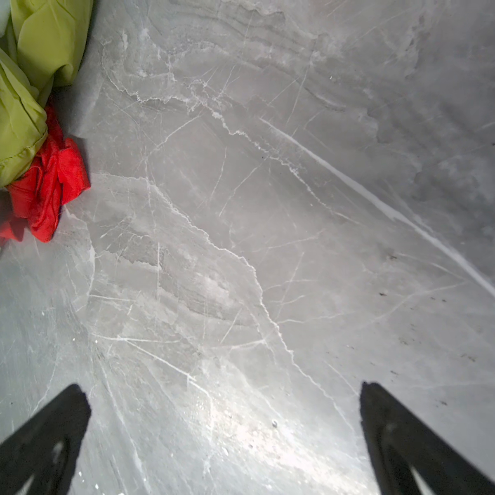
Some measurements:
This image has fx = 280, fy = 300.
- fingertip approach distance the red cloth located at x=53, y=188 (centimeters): 26.0
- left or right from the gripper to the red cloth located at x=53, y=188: left
